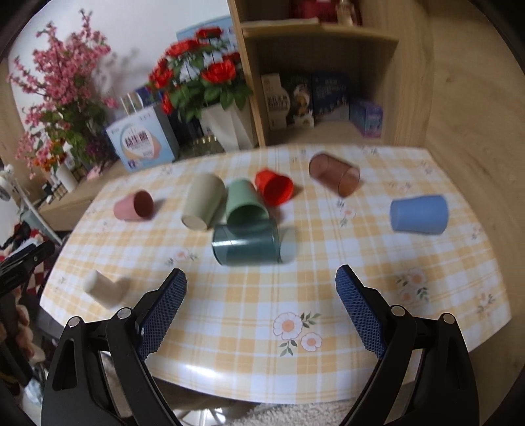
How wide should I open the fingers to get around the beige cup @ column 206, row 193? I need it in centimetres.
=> roughly 6.5 cm
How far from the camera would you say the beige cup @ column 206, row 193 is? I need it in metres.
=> roughly 0.378 m
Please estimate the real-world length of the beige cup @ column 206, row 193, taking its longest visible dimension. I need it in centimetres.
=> roughly 11.8 cm
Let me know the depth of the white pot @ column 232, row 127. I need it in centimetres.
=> roughly 54.4 cm
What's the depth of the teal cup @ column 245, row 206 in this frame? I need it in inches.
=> roughly 13.3 in
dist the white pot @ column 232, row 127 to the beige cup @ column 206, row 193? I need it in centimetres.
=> roughly 27.1 cm
